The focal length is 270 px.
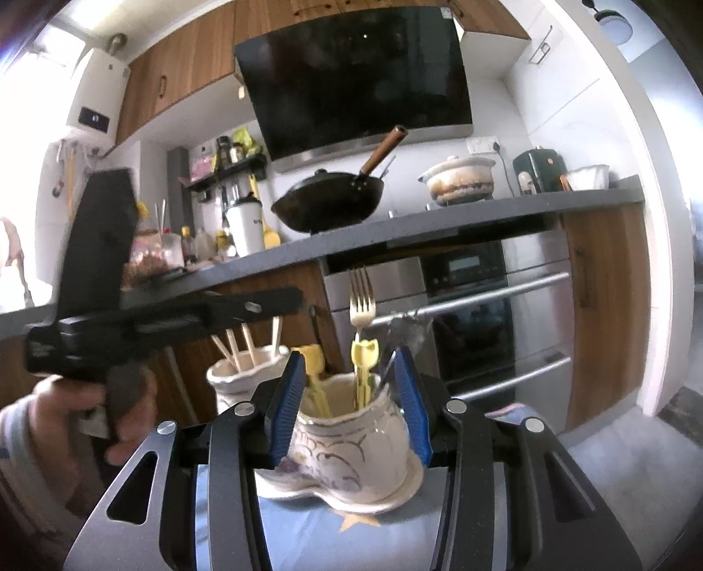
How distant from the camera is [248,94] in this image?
2.710 feet

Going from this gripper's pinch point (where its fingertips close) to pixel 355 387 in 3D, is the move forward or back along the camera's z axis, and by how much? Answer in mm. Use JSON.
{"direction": "forward", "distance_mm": 99}

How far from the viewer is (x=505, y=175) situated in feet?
3.311

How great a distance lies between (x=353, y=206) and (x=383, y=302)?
1.071 feet

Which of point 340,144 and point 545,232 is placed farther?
point 340,144

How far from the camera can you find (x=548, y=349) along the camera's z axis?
53.1 cm

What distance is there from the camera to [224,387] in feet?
0.638

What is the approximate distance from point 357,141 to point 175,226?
3.028ft

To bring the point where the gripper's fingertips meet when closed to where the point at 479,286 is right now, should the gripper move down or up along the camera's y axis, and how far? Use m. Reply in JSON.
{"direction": "up", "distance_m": 0.046}

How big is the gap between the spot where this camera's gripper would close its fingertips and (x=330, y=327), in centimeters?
44.2

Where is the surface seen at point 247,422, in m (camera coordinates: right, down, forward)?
(-0.033, 0.042, 0.074)

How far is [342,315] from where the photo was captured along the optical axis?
56.5cm

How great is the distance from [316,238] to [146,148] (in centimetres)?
112.1

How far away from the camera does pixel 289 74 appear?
2.589ft

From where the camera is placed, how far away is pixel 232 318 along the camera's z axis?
13.2cm

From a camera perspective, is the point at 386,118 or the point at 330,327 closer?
the point at 330,327

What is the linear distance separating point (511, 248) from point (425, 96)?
0.790 m

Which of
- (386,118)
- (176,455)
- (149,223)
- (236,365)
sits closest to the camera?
(176,455)

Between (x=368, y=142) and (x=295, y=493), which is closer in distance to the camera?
(x=295, y=493)

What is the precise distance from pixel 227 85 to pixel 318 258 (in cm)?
88.1

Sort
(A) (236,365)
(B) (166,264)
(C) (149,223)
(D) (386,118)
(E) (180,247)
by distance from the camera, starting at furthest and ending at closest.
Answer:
1. (D) (386,118)
2. (C) (149,223)
3. (E) (180,247)
4. (B) (166,264)
5. (A) (236,365)

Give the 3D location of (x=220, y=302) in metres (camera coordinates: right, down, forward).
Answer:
(-0.067, 0.006, 0.126)

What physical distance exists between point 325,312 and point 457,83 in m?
1.067

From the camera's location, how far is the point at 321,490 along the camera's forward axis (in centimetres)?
20.0

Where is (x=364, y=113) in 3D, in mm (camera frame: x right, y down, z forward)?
(52, -719, 929)

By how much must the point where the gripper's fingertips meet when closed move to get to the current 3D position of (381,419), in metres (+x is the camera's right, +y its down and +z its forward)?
(0.020, 0.057, 0.052)

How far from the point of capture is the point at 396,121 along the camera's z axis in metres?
0.955
